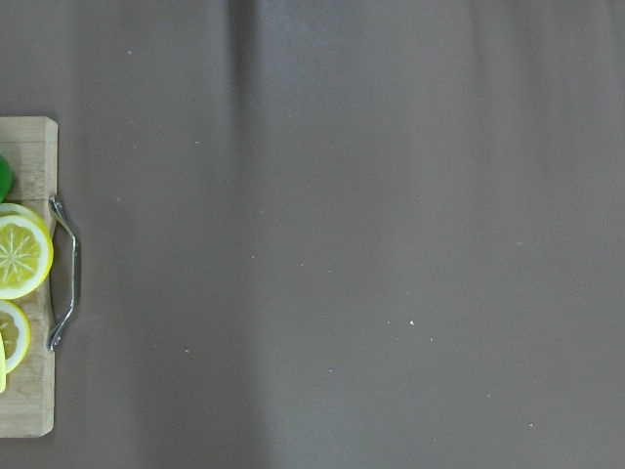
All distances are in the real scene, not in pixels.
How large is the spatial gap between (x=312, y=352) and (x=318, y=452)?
3.00 inches

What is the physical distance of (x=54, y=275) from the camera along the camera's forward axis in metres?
0.347

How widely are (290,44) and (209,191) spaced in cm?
13.6

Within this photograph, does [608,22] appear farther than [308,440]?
Yes

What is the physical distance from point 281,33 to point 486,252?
24.1 cm

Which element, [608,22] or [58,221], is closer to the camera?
[58,221]

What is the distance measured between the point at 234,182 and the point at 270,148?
0.040 meters

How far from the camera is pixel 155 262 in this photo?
0.352 m

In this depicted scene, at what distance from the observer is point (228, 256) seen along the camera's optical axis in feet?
1.160

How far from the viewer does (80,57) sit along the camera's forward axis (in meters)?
0.361

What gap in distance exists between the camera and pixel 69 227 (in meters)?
0.346

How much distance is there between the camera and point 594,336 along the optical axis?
35.8 cm

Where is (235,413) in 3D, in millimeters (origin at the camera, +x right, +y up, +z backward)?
(-60, -138, -346)

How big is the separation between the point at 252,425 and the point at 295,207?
6.73 inches

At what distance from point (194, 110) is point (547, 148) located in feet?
0.938

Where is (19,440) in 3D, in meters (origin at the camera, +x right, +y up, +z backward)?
(-0.223, -0.157, -0.340)

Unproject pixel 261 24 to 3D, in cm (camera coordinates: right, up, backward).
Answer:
(-4.3, 16.9, -36.6)

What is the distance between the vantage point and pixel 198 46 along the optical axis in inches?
14.33

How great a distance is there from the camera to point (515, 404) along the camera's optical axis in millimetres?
353

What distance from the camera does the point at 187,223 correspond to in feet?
1.163

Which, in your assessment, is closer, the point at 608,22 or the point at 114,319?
the point at 114,319
